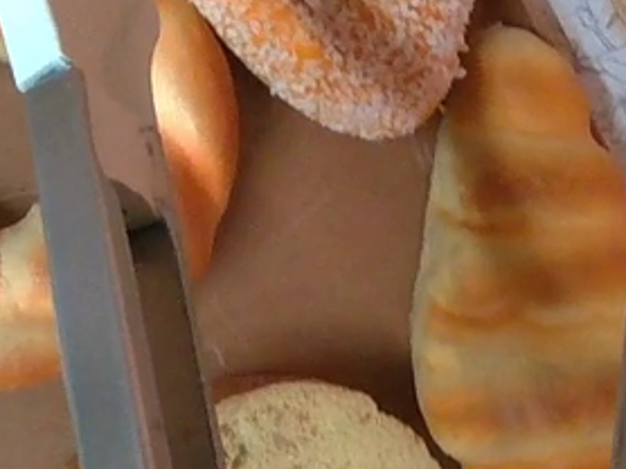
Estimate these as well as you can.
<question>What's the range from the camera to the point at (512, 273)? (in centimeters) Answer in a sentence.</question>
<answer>The range from the camera to the point at (512, 273) is 20.4 centimeters.</answer>
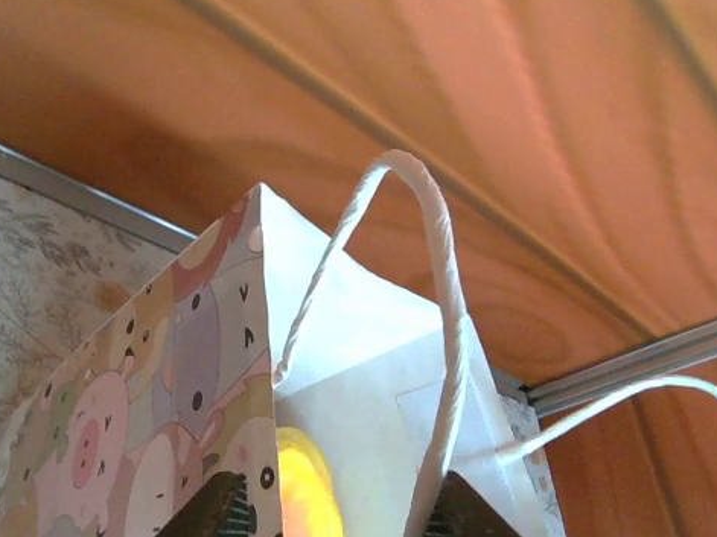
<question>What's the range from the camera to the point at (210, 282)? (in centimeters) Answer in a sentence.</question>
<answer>The range from the camera to the point at (210, 282) is 20.3 centimeters.</answer>
